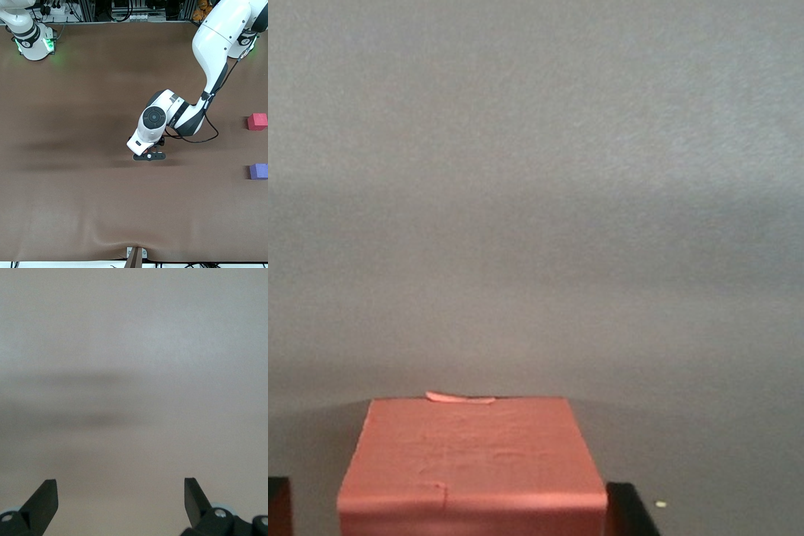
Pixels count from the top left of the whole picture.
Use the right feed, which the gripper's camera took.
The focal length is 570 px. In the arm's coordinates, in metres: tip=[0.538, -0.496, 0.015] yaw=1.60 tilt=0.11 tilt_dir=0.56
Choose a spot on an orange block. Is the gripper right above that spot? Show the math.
Orange block: at (469, 472)
Going straight down, the gripper lands at: (447, 517)
Offset right in the picture ≈ 0.007 m
Offset up in the picture ≈ 0.028 m
Picture right, in the arm's axes = (cos(yaw), sin(yaw)) = (cos(1.60), sin(1.60)) = (-0.029, 1.000)
Picture up, in the arm's axes = (-sin(yaw), cos(yaw)) = (-1.000, -0.029)
Move = offset right * picture right + offset up * picture up = 0.007 * (-0.029, 1.000) + 0.028 * (-1.000, -0.029) = (-0.028, 0.006) m
New position = tip + move = (0.538, -0.496) + (-0.028, 0.006) = (0.510, -0.490) m
Distance to move = sqrt((-0.028)^2 + 0.006^2) = 0.029 m
Lined up (within 0.02 m)? 0.029 >= 0.02, so no
